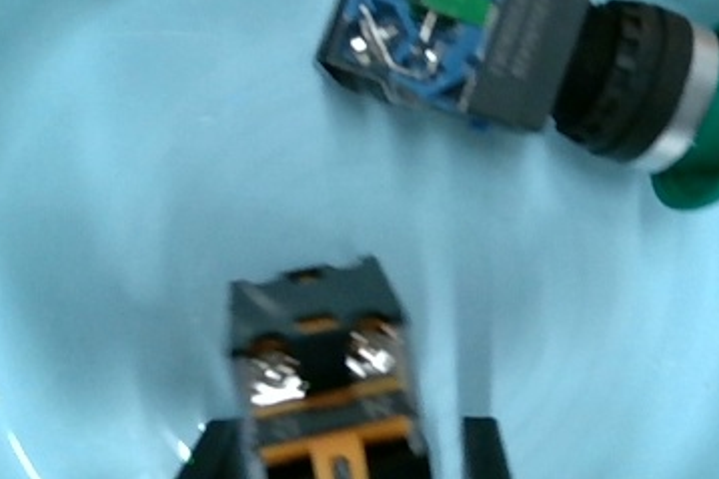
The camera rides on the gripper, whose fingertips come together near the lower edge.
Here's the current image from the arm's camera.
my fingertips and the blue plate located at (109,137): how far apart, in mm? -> approximately 83 mm
